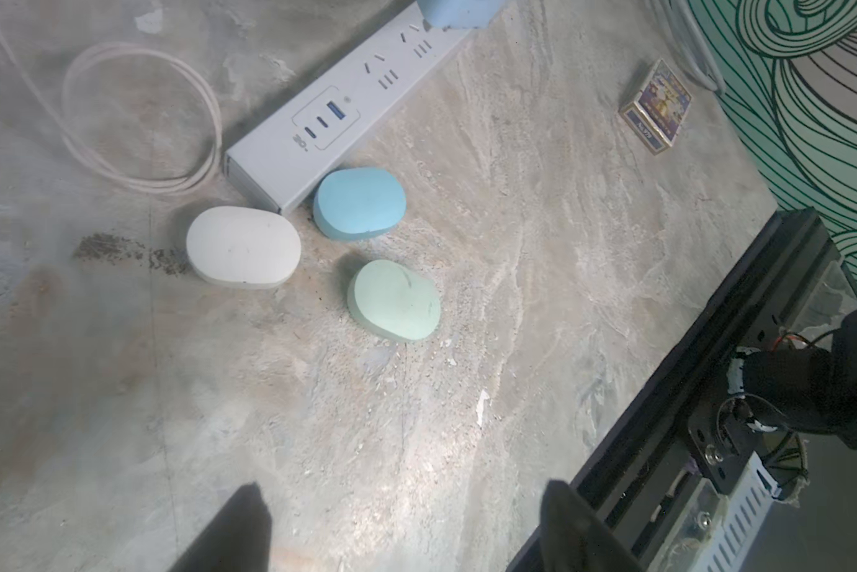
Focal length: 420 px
The power strip at <304, 140> lies ahead of the gripper tips, along the gripper axis, by 189 mm.
From the hand's current position, the power strip at <304, 140> is to the left.
